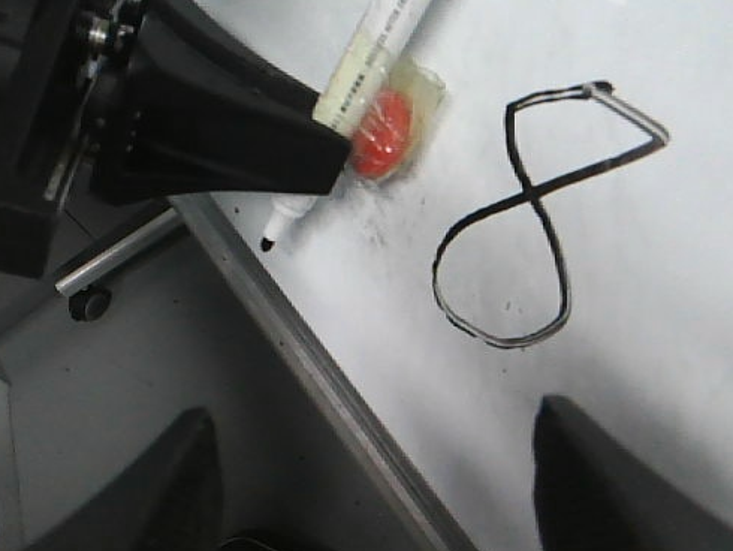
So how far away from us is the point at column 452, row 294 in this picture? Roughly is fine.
~24 centimetres.
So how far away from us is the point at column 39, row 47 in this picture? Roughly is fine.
~18 centimetres.
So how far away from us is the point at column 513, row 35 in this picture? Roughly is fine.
~21 centimetres.
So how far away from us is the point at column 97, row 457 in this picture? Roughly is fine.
~135 centimetres.
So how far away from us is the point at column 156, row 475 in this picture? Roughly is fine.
~9 centimetres.
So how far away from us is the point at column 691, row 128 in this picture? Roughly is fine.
~18 centimetres.
